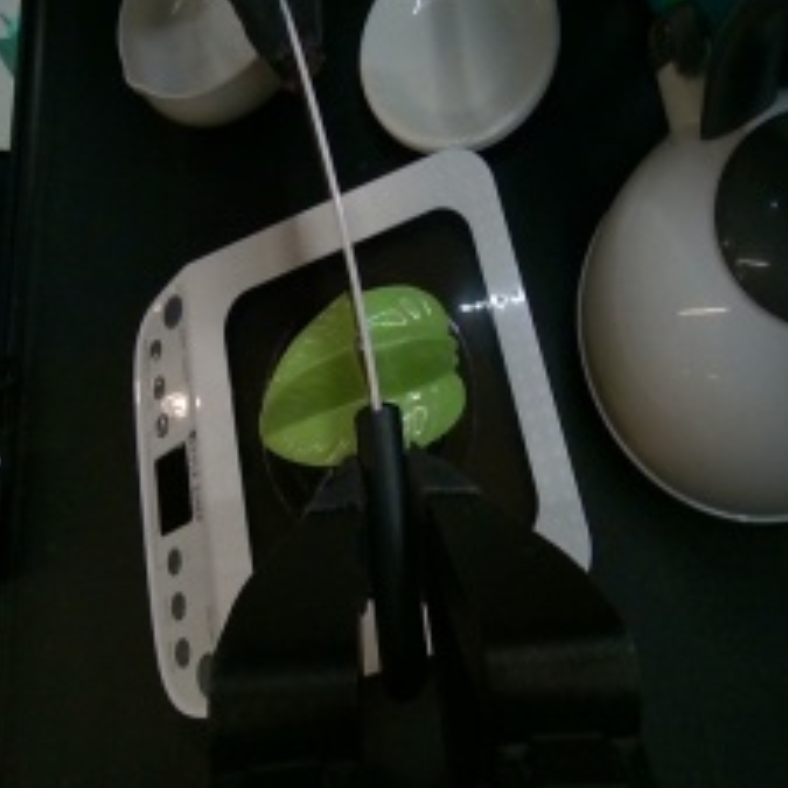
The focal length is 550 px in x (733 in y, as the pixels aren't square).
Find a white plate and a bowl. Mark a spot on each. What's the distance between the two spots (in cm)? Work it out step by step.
White plate: at (439, 64), depth ≈ 29.2 cm
Bowl: at (187, 54), depth ≈ 31.7 cm
Offset in the image plane ≈ 14.4 cm
Depth offset = 31.7 − 29.2 = 2.5 cm
Straight-line distance = √(offset in the image plane² + depth offset²) = √(14.4² + 2.5²) = 14.6 cm
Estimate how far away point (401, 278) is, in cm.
24.9
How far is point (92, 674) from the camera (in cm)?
26.4
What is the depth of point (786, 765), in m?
0.200
